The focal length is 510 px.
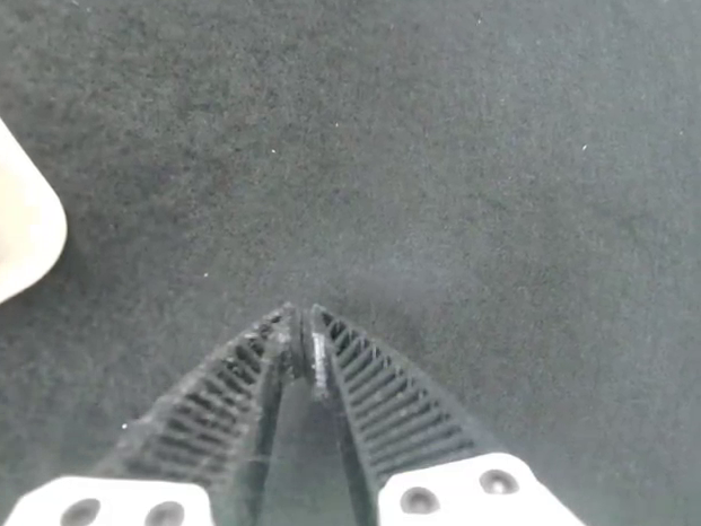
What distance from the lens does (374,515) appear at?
80mm

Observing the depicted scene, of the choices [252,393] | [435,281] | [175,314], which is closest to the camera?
[252,393]

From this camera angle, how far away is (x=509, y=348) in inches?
6.67

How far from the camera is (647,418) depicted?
17.8cm

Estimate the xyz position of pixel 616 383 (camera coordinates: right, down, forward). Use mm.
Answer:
(91, 41, 177)

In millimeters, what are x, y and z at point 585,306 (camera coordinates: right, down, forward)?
(81, 15, 179)

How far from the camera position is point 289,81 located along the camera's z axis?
16.4 cm

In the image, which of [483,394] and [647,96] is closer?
[483,394]

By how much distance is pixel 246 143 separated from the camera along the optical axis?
6.20 inches

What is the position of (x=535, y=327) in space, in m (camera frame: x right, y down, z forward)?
(0.062, 0.022, 0.173)

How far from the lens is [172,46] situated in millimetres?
157

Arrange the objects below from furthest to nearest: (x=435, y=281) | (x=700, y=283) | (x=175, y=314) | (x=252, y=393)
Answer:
(x=700, y=283)
(x=435, y=281)
(x=175, y=314)
(x=252, y=393)

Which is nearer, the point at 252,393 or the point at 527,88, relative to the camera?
the point at 252,393

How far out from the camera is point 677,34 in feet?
0.696

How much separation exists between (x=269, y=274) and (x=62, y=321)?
0.056 metres

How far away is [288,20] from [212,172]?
0.191ft

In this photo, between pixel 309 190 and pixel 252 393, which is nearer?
pixel 252 393

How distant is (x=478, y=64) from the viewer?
18.4 cm

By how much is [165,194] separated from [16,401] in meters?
0.066

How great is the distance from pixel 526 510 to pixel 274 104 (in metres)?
0.132

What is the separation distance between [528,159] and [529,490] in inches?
5.17

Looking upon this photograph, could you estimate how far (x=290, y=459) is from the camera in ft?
0.478

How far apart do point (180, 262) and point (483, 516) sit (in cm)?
10.5
